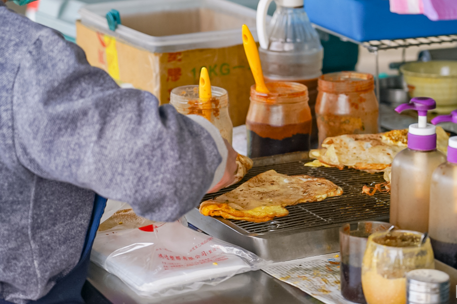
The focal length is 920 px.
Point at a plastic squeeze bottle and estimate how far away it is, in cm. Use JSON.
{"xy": [290, 42], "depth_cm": 178.5}
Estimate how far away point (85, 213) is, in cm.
125.0
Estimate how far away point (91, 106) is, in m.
1.117
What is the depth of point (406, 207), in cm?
125.5
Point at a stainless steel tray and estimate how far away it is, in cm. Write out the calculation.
Location: (301, 217)
Edge pixels: (196, 226), (388, 194)
Size in the image = √((388 - 196)² + (226 - 194)²) = 195 px
Actual size ≈ 29.3 cm
Depth = focal length · actual size / size in the image = 920 · 29.3 / 195 = 138.2 cm
